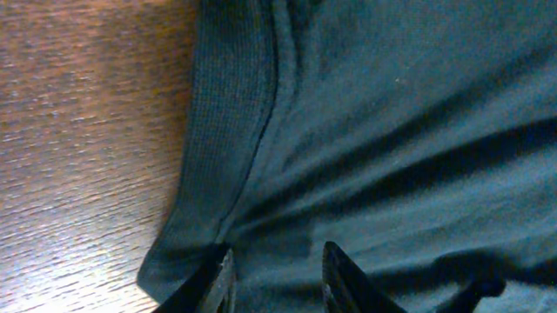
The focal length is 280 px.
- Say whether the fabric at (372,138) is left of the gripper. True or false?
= false
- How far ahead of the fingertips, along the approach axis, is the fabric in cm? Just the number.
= 2.2
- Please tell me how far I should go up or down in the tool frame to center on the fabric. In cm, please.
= 3.4 up
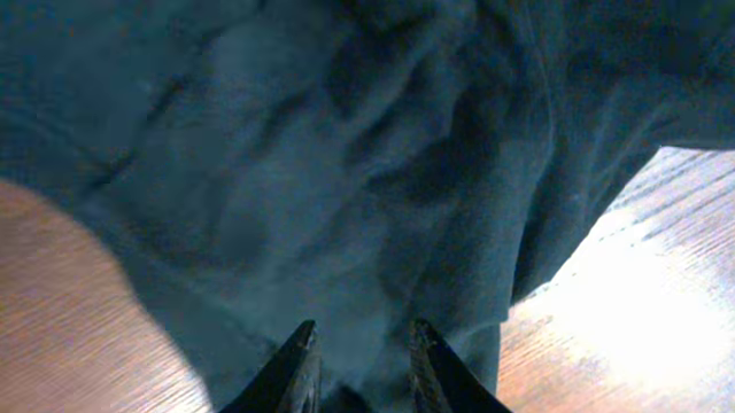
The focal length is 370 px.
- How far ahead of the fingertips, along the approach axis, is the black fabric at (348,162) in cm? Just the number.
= 6.1
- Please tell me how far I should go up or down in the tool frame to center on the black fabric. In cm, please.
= 2.6 up
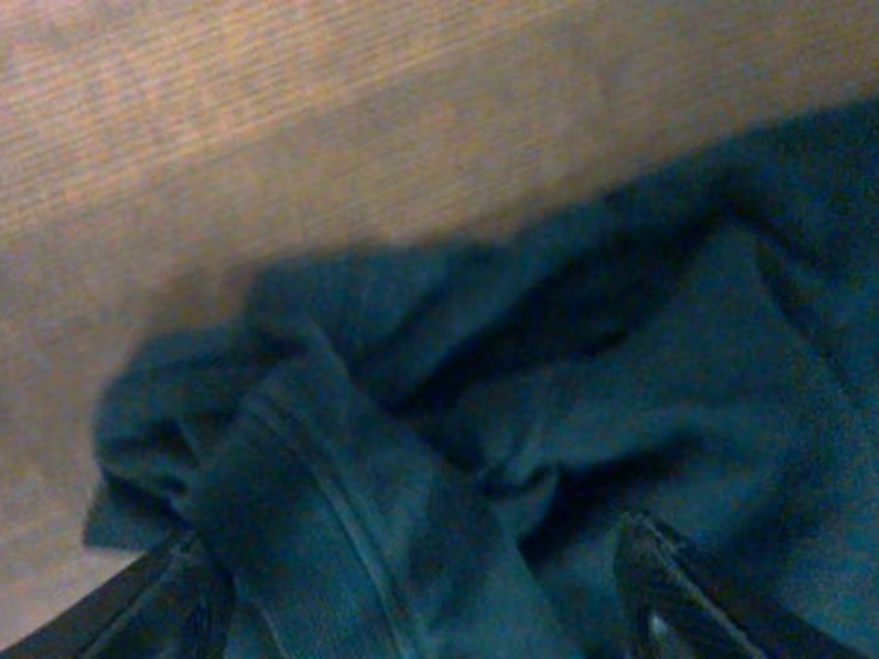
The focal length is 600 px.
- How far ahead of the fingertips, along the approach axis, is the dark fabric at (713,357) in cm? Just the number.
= 4.7
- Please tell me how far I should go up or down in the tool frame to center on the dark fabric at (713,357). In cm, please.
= 0.8 up
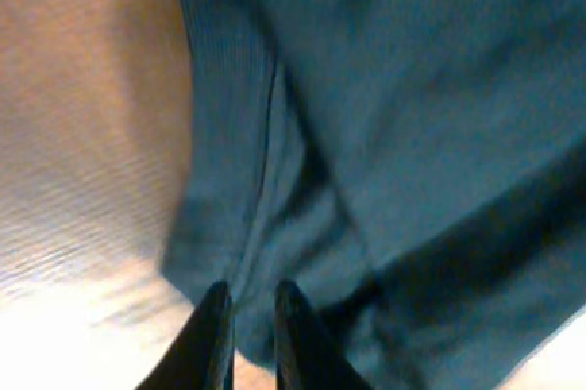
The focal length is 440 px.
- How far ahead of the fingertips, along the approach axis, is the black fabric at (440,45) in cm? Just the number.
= 4.7
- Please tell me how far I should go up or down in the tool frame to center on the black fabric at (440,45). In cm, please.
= 4.5 up
